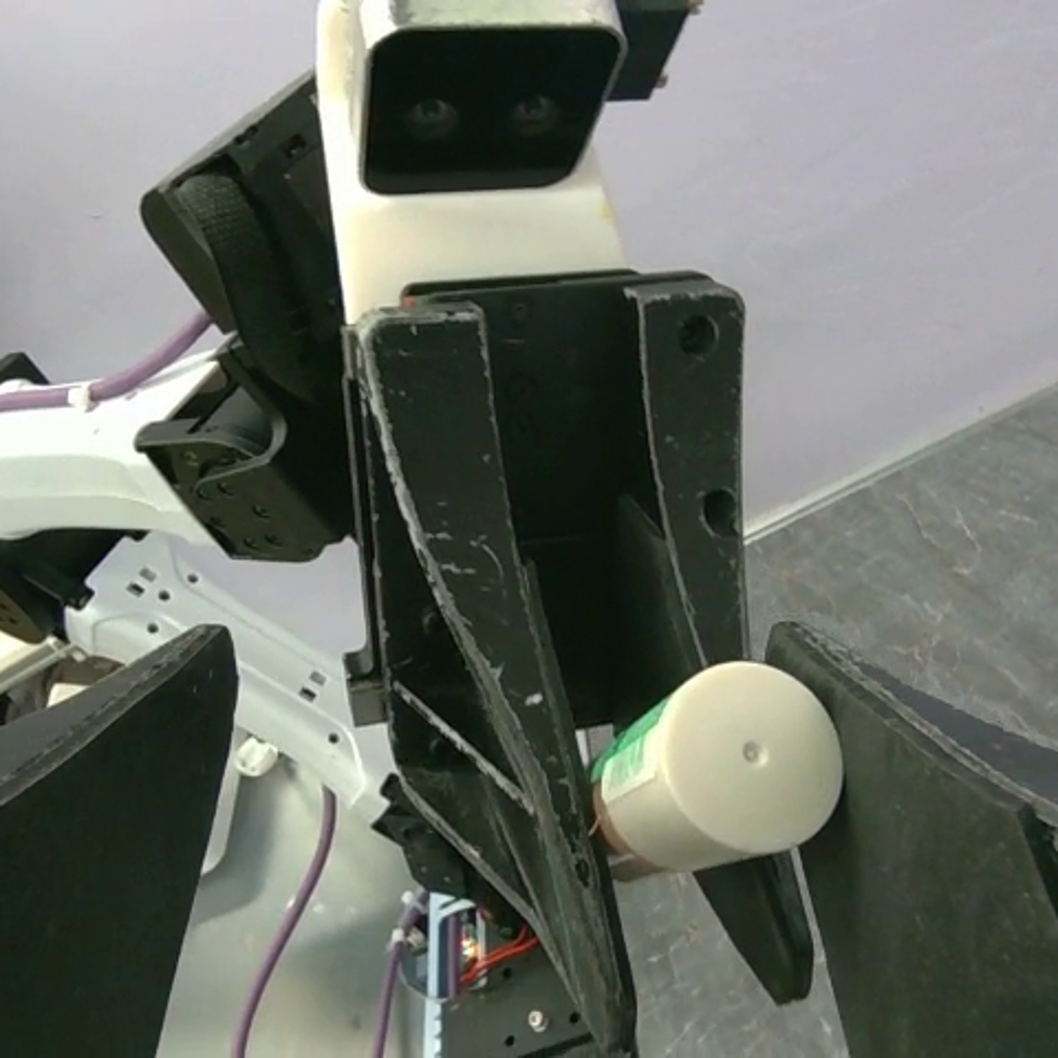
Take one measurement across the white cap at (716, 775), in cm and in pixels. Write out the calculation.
Actual span ~ 2.3 cm
Endpoints: (695, 676), (735, 863)
Span in pixels = sqrt((735 - 695)**2 + (863 - 676)**2) = 191 px
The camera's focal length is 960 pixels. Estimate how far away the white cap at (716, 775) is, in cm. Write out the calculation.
Depth = focal length * actual span / span in pixels = 960 * 2.3 / 191 = 11.6 cm
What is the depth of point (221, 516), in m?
0.32
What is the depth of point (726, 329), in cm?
17.5
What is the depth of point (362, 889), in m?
0.68
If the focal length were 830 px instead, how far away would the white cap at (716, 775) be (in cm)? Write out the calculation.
Depth = focal length * actual span / span in pixels = 830 * 2.3 / 191 = 10.0 cm
